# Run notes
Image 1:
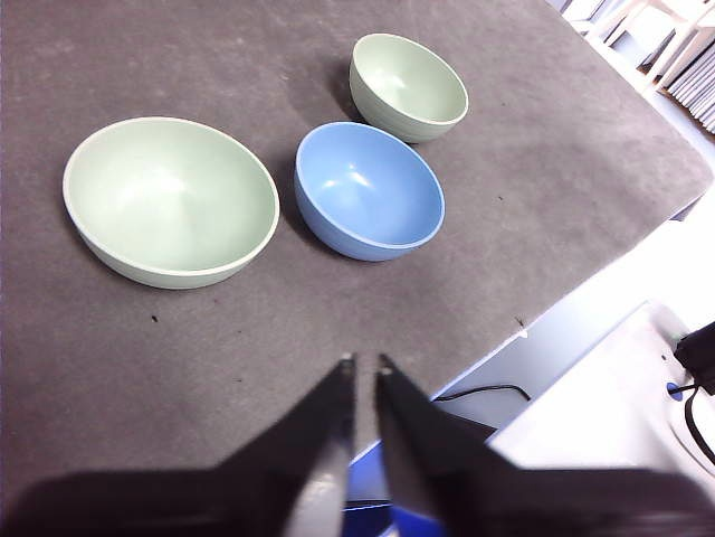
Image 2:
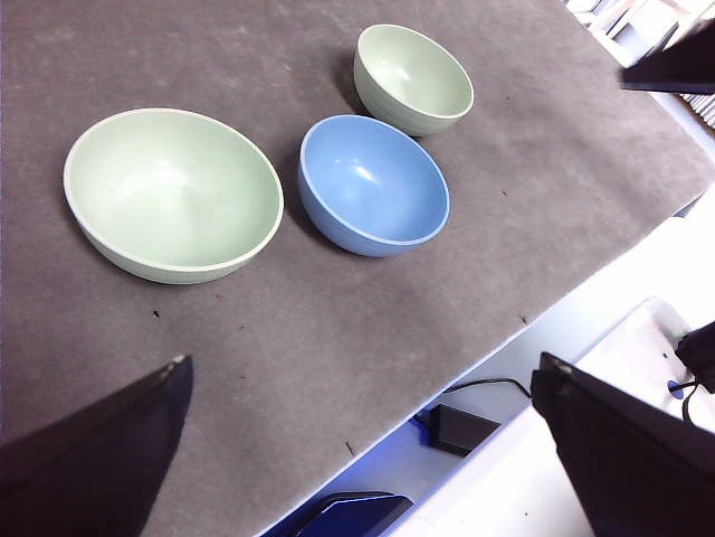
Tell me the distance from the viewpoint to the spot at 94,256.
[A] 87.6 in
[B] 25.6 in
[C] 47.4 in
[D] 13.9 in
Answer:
D
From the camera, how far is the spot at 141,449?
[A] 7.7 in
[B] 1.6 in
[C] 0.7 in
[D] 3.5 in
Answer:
D
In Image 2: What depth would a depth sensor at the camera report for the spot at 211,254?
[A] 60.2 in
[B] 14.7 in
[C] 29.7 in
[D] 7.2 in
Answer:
B
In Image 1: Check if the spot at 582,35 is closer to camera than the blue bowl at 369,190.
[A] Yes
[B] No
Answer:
B
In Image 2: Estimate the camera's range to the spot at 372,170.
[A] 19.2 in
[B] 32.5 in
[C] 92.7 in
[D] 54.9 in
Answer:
A
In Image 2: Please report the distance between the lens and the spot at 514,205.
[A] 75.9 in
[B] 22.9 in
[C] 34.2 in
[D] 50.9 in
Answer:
B
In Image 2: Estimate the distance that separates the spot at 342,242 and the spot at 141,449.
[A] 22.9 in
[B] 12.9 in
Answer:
B
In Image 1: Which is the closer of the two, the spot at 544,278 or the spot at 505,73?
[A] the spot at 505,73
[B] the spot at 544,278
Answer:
B
